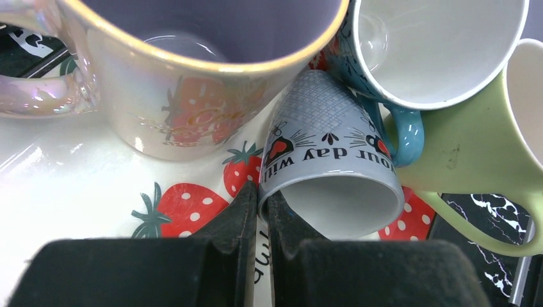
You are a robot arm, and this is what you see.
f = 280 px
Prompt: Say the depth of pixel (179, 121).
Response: 9.5 cm

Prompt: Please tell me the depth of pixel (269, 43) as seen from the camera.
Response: 13.7 cm

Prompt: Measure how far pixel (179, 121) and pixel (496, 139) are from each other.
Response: 14.7 cm

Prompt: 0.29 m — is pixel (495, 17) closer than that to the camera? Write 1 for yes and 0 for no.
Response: 1

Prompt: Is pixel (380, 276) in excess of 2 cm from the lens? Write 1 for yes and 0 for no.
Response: 1

